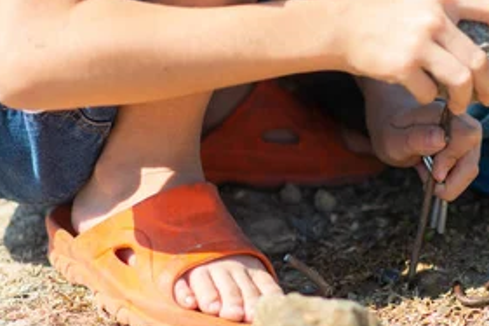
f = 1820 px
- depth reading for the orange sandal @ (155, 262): 1.193 m.
